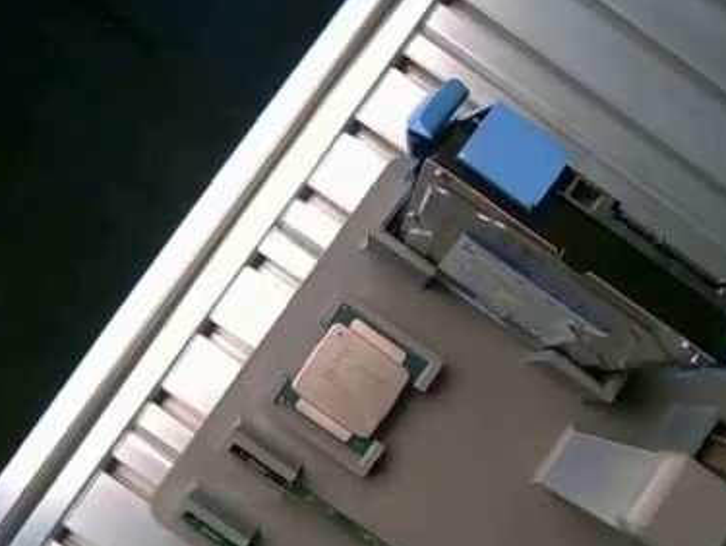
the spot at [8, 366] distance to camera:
115.8 cm
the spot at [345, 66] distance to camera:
38.9 cm
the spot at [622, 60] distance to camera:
38.6 cm
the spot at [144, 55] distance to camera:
124.1 cm
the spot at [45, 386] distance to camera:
115.3 cm
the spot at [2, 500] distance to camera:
35.0 cm
